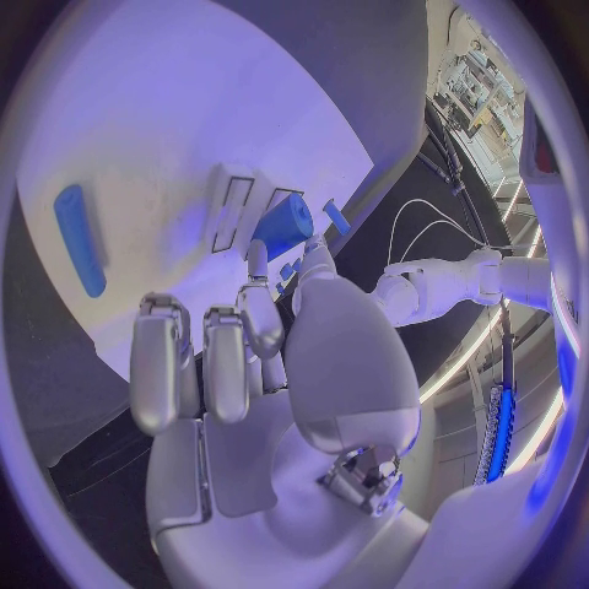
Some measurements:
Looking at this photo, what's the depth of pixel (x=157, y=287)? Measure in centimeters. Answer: 11.1cm
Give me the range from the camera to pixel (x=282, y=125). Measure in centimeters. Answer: 9.0cm
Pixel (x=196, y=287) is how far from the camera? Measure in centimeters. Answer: 15.6cm
